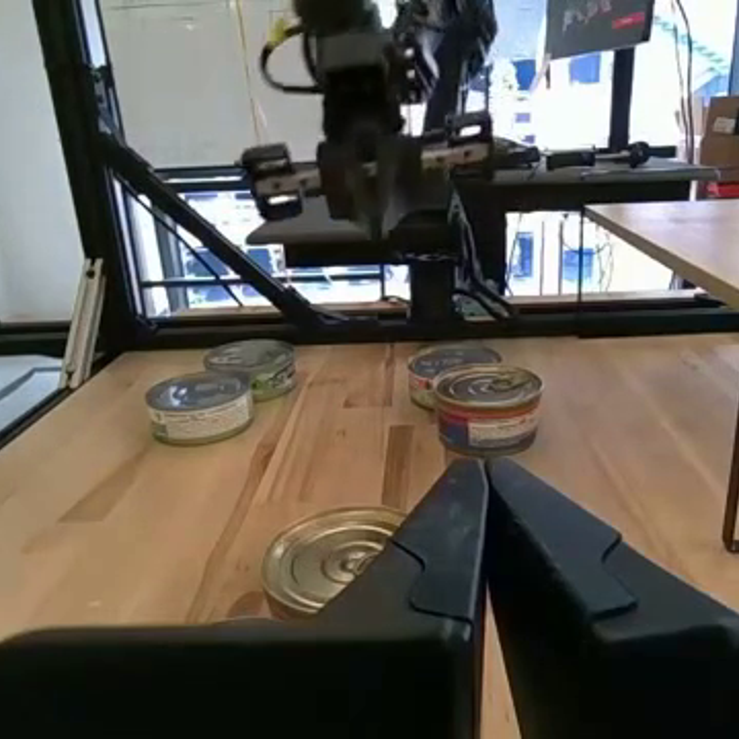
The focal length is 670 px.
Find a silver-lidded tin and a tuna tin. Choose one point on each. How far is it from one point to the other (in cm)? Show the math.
Silver-lidded tin: pixel (202, 409), depth ~ 52.7 cm
Tuna tin: pixel (489, 393), depth ~ 50.0 cm
Offset in the image plane ~ 22.5 cm
Depth offset = 52.7 - 50.0 = 2.7 cm
Distance = sqrt(offset in the image plane**2 + depth offset**2) = sqrt(22.5**2 + 2.7**2) = 22.7 cm
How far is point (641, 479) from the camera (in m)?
0.46
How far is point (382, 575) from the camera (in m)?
0.07
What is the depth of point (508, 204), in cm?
88.0
